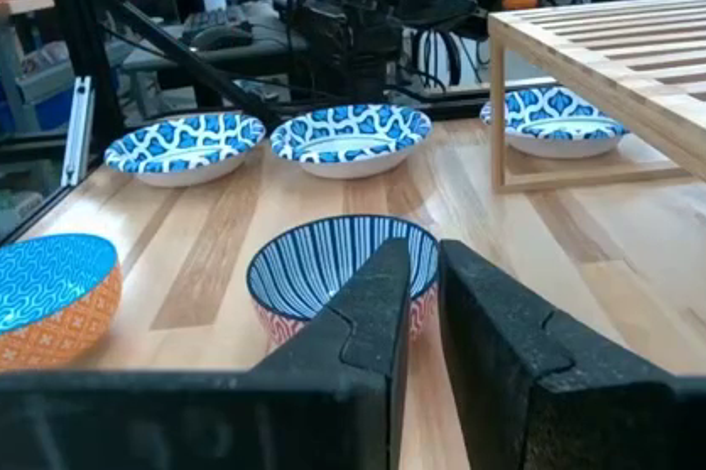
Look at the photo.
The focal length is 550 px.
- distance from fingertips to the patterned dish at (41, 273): 0.38 metres
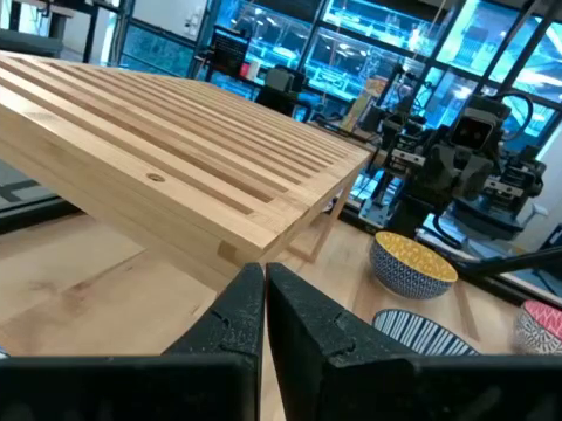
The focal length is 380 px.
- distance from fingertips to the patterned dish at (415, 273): 0.45 metres
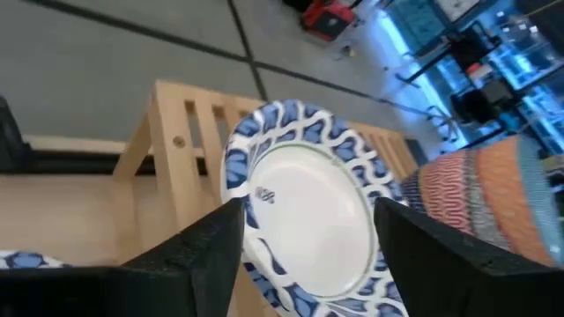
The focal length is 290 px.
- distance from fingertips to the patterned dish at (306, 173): 0.15 metres
